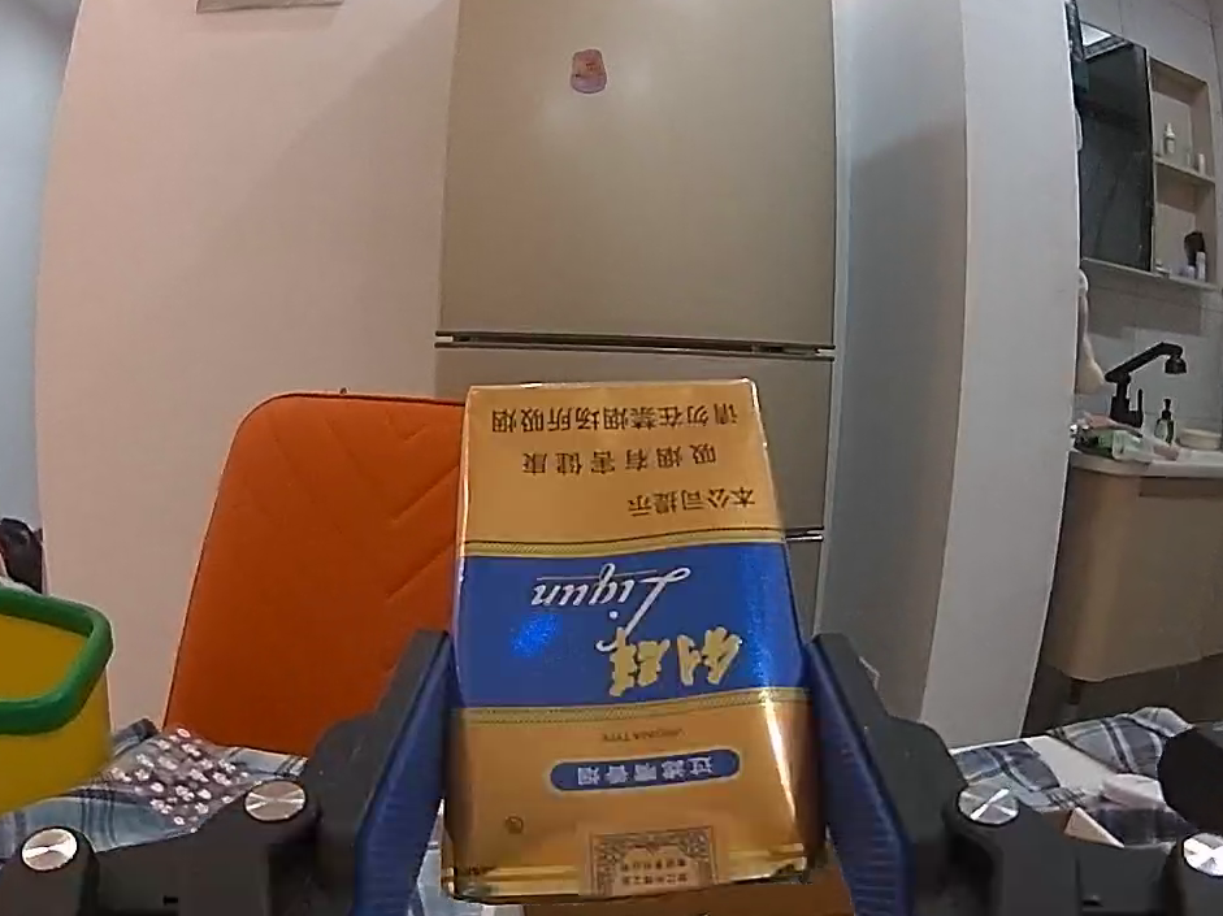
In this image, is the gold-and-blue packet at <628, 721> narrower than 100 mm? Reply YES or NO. YES
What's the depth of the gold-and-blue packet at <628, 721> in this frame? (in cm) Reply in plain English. From where the picture was taken, the gold-and-blue packet at <628, 721> is about 10.6 cm away.
